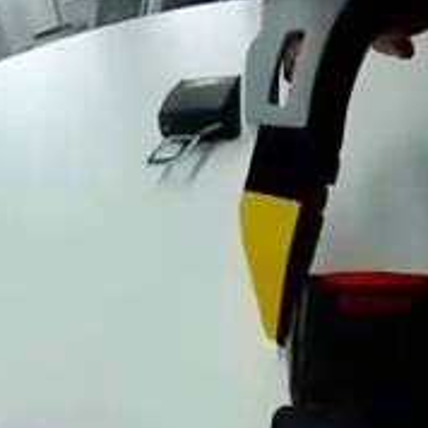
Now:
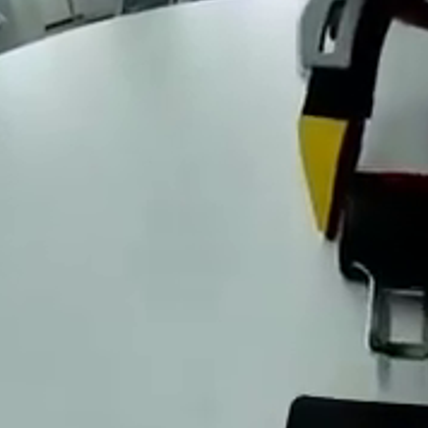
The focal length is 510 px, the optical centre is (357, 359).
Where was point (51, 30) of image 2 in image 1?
[37, 40]
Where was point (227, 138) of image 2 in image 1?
[45, 170]
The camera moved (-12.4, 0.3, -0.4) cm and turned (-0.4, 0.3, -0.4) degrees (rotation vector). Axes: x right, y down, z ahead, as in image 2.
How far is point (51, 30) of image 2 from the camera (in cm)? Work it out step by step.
In image 1: (37, 40)
Lens distortion: too large to triangulate
Depth by eye ≈ 297.8 cm
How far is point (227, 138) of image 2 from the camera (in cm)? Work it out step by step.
In image 1: (45, 170)
Lens distortion: too large to triangulate
Depth by eye ≈ 26.5 cm
